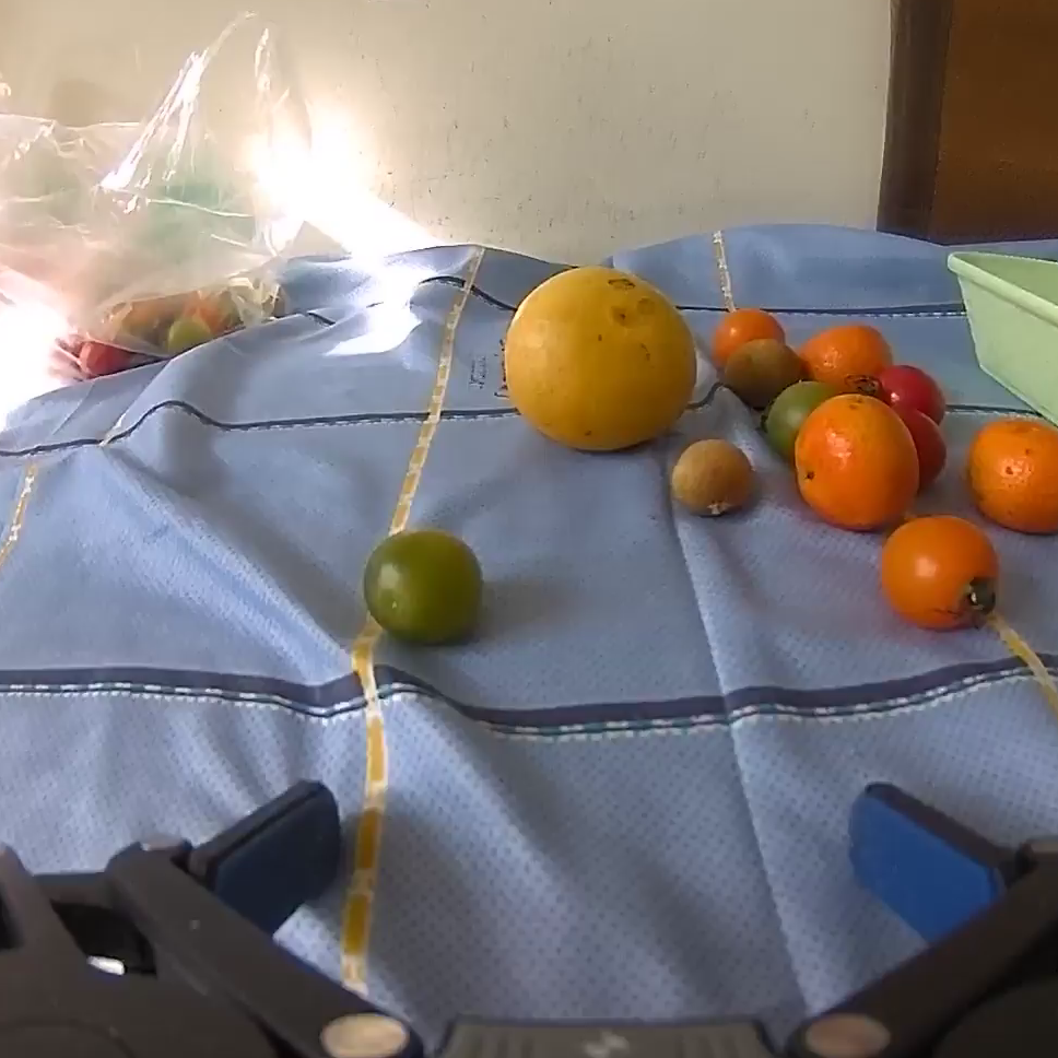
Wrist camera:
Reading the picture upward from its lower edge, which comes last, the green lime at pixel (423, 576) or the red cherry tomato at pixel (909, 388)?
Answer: the red cherry tomato
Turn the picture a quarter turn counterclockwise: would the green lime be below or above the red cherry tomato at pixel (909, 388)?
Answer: below
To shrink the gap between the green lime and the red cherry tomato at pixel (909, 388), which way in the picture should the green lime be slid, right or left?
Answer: right
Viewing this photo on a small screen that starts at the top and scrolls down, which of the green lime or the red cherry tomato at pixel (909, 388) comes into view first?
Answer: the red cherry tomato
